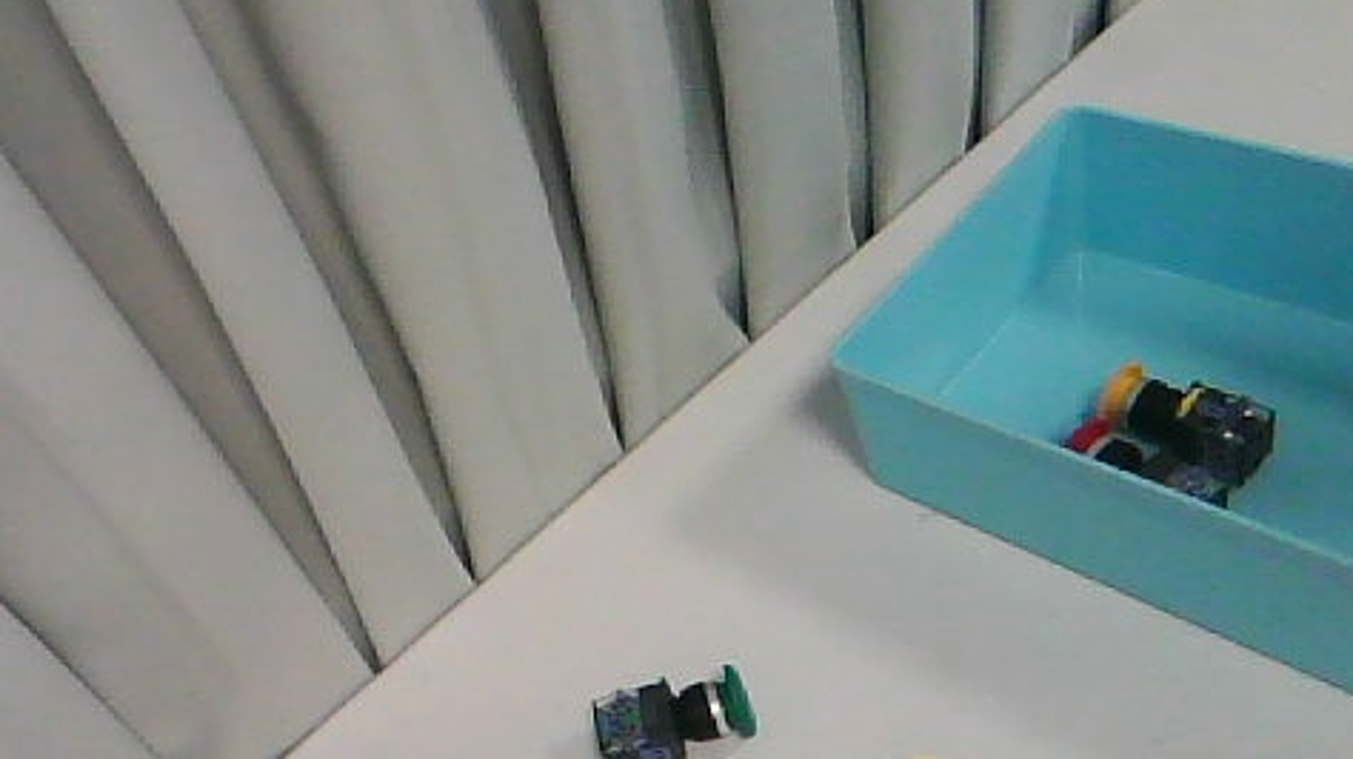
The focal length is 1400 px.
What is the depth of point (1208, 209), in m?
0.779
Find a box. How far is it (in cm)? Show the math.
Location: (1257, 272)
Endpoints: (1115, 584), (1303, 158)
Size in the image = √((1303 − 1115)² + (584 − 158)²) = 466 px
Physical size ≈ 24.5 cm
Distance = focal length × physical size / size in the image = 1400 × 24.5 / 466 = 73.6 cm
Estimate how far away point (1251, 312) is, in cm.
78.3
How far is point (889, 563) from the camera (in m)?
0.753
